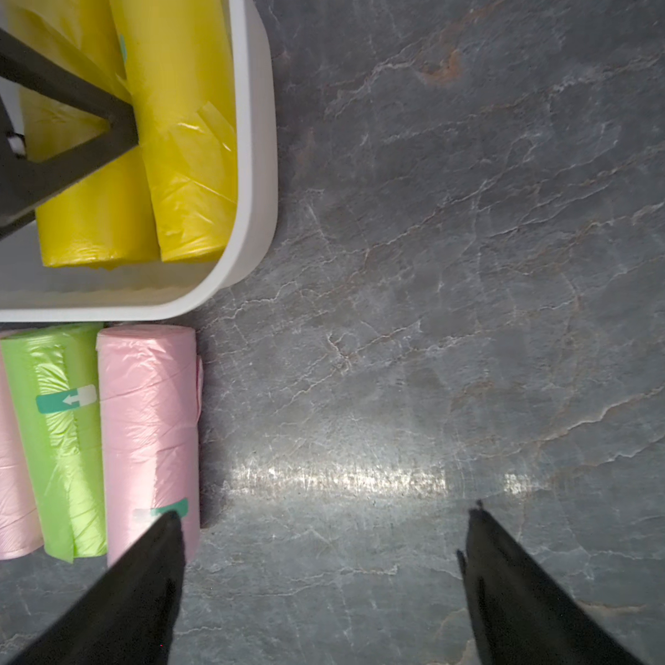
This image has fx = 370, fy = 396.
[request] With a gradient filter shading the upper part of the frame, which of the yellow roll at <172, 33> or the green roll at <50, 358> receives heavier shading?
[reply] the yellow roll
[request] If the picture were rotated 90 degrees clockwise, would the yellow roll at <172, 33> appear above or below the green roll at <50, 358>?
[reply] below
[request] Suppose the green roll at <50, 358> is pushed on its right side, camera view. Does it slide toward the yellow roll at <172, 33>?
[reply] no
